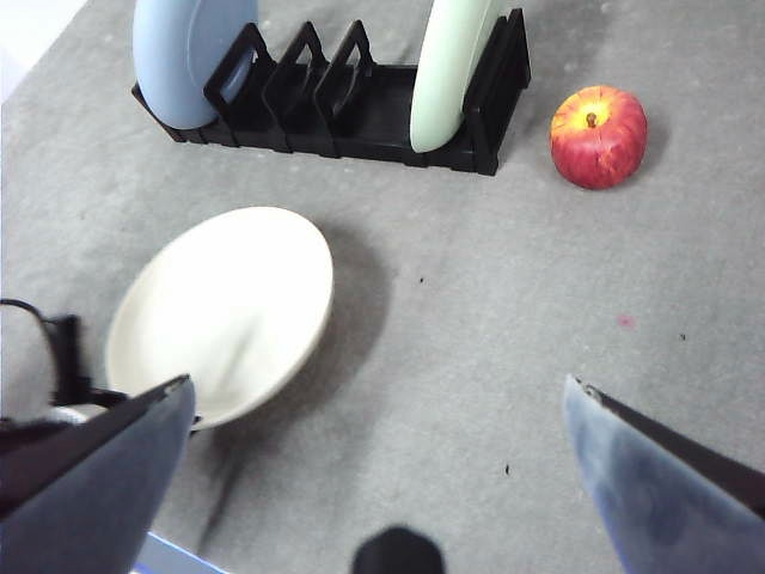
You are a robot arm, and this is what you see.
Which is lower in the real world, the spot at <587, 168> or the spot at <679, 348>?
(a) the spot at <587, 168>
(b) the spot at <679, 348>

(b) the spot at <679, 348>

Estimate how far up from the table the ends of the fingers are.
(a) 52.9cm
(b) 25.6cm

(b) 25.6cm

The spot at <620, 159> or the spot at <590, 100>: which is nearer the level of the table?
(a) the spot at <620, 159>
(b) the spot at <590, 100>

(a) the spot at <620, 159>

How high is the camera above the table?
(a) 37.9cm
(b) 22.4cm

(a) 37.9cm

